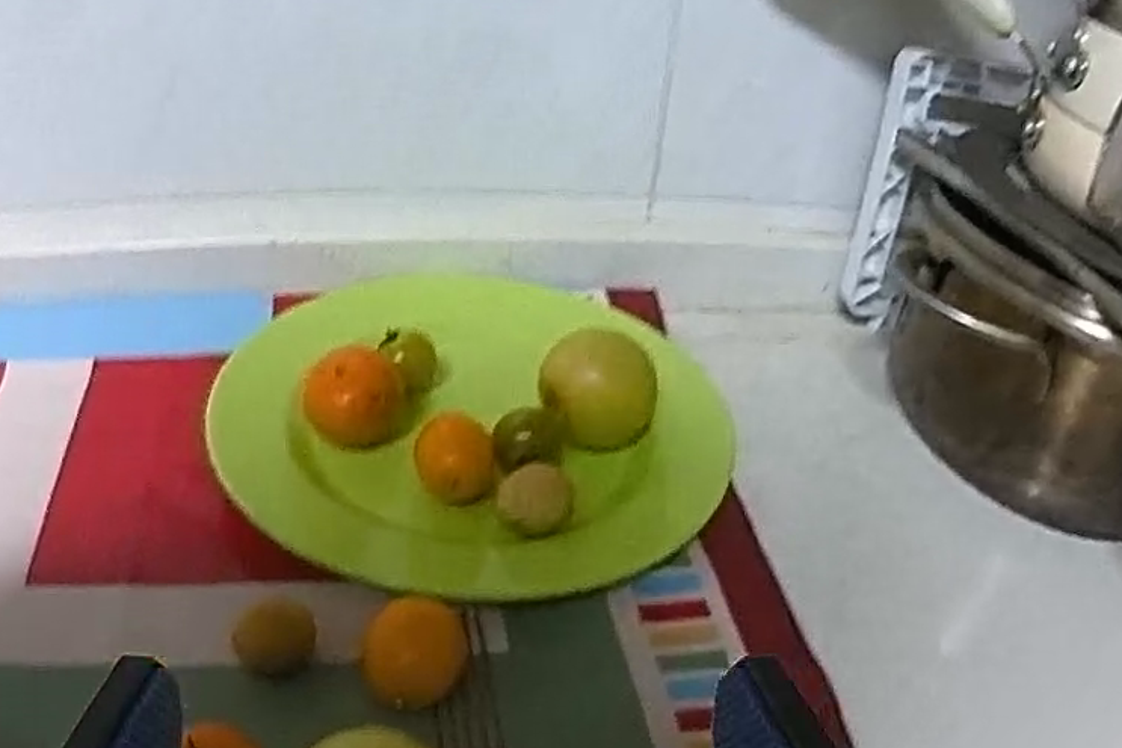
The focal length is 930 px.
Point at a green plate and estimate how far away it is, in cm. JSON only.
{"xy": [361, 517], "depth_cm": 34.9}
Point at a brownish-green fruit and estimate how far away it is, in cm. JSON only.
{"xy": [597, 374], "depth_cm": 36.9}
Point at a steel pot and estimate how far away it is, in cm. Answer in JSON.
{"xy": [1075, 428], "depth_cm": 34.1}
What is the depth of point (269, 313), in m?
0.463
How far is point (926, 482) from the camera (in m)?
0.398
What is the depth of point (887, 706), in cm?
29.3
